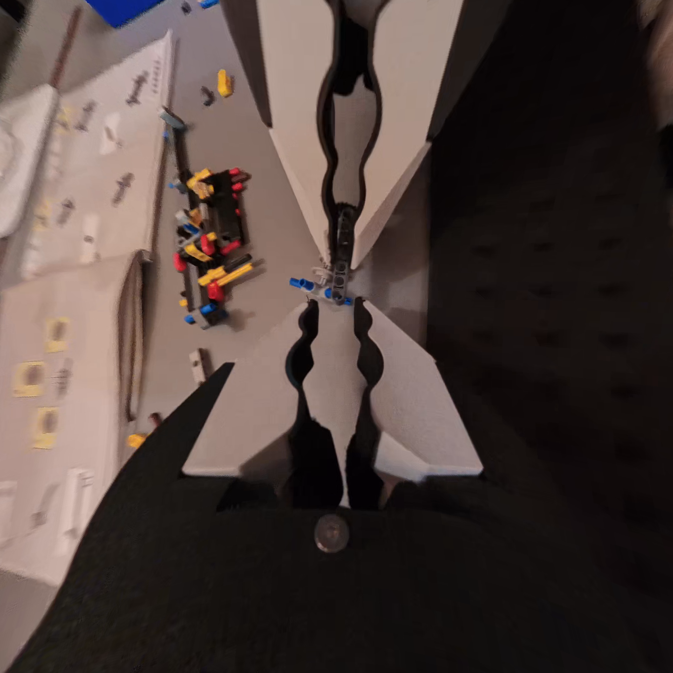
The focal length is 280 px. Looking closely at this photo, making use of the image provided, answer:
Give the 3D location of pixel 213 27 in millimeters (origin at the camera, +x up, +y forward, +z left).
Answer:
(319, 292, 127)

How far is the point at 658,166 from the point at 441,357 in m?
0.122

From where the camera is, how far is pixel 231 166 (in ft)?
0.794

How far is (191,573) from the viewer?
0.045 metres

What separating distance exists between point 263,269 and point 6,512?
0.315m

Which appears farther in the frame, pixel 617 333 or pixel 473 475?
pixel 617 333

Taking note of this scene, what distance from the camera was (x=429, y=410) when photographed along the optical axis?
3.09 inches

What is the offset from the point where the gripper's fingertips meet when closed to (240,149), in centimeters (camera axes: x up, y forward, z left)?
(14.6, 9.0, 8.3)

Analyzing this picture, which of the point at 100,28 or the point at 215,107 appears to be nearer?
the point at 215,107

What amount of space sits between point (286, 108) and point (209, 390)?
106 mm

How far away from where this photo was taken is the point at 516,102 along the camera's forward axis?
14.9 centimetres

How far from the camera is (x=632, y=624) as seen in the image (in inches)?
3.78

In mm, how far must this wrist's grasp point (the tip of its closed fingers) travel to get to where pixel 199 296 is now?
120

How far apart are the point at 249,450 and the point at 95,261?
11.72 inches

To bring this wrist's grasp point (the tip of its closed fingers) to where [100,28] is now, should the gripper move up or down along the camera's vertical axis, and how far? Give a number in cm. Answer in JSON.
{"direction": "up", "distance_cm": 40.3}

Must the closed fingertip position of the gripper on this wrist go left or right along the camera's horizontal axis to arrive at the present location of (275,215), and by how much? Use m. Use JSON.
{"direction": "left", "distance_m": 0.046}

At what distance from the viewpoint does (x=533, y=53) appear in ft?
0.497

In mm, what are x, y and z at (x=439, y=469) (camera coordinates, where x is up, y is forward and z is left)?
(-30, 64, -23)

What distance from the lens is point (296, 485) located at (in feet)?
0.546

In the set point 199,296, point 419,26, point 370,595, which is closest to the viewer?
point 370,595

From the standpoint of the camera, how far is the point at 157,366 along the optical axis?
0.225m

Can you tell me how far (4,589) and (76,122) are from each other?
1.579ft

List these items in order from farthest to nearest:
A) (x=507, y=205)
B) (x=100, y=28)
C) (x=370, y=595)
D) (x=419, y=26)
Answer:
(x=100, y=28)
(x=507, y=205)
(x=419, y=26)
(x=370, y=595)

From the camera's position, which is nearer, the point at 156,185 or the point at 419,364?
the point at 419,364

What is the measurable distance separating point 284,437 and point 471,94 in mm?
205

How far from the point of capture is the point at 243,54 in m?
0.098

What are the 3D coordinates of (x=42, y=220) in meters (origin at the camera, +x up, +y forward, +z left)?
(0.131, 0.319, 0.332)
